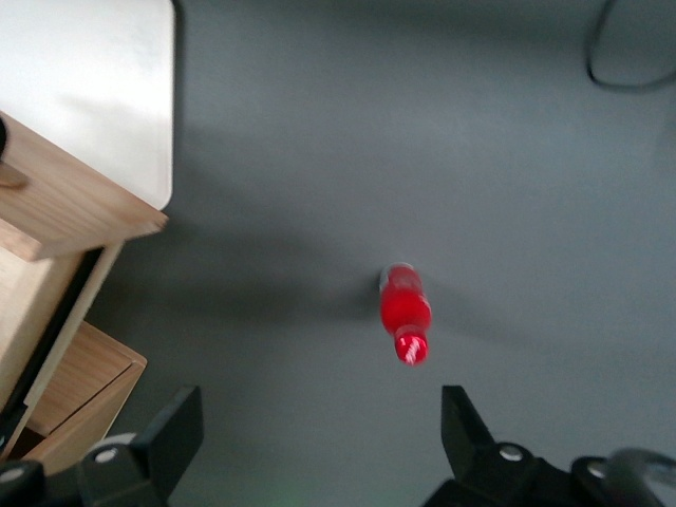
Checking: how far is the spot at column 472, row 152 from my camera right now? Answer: about 485 mm
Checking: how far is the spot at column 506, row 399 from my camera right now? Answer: about 564 mm
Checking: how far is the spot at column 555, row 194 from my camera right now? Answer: about 492 mm
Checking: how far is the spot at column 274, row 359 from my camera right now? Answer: about 571 mm
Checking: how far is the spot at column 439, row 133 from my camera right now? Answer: about 483 mm
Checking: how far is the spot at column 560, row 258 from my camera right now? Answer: about 510 mm
